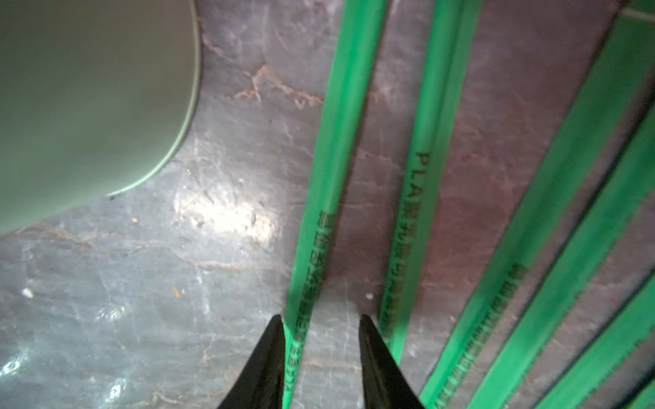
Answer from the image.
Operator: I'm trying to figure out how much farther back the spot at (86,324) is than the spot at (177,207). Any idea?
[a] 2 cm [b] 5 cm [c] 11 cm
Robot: a
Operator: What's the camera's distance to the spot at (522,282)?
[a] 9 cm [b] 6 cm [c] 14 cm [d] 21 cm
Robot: a
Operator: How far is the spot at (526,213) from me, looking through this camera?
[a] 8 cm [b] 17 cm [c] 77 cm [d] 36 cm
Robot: a
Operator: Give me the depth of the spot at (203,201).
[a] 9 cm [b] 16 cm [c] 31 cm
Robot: a
